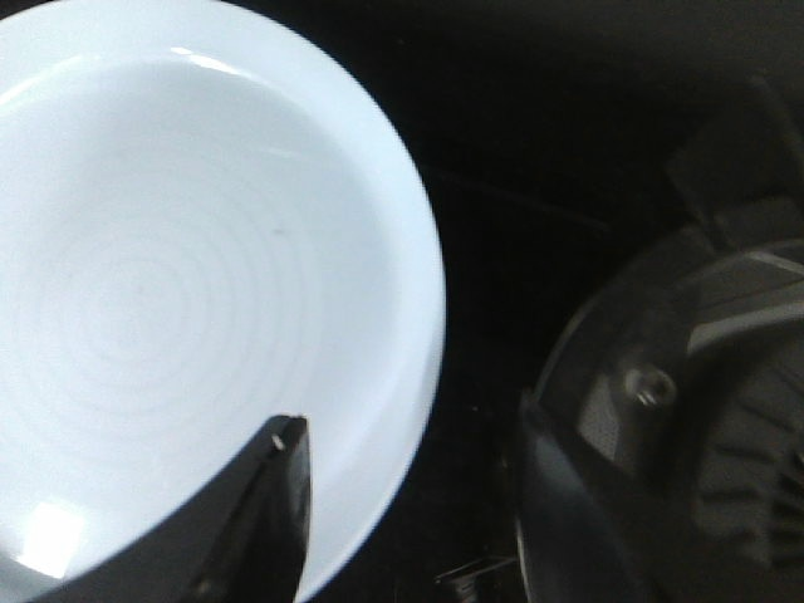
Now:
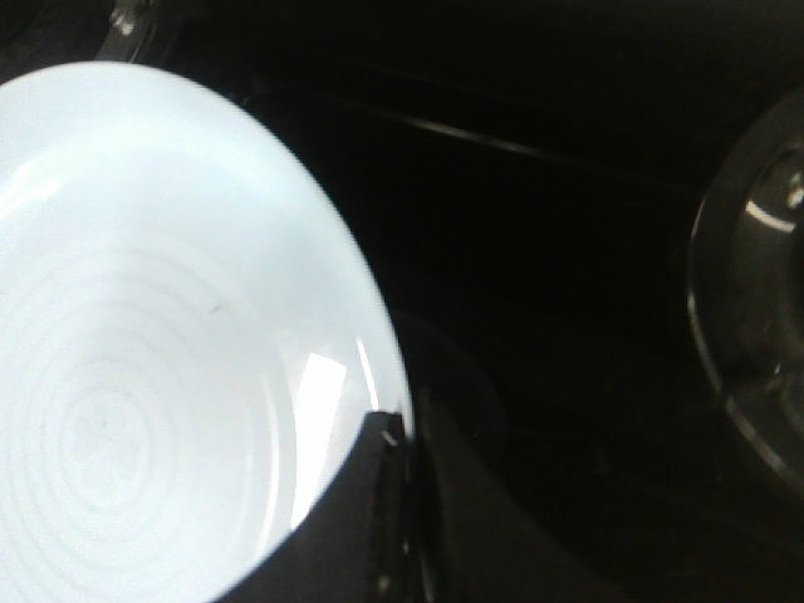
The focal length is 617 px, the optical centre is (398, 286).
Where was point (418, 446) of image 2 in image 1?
on the gripper
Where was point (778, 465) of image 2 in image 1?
out of view
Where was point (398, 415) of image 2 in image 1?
on the gripper
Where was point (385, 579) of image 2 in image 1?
on the gripper
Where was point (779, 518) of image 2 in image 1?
out of view
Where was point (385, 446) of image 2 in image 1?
on the gripper
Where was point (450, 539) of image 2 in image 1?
on the gripper
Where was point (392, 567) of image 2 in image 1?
on the gripper
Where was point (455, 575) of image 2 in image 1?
on the gripper
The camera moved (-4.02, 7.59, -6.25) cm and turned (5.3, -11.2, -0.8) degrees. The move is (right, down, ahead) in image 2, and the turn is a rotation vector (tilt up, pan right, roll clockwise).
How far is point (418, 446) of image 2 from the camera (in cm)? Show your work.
In image 1: it moves with the camera, so can't triangulate
Depth by eye ≈ 9.9 cm
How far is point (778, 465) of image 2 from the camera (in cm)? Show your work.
In image 1: out of view, so can't triangulate
Depth by eye ≈ 19.8 cm
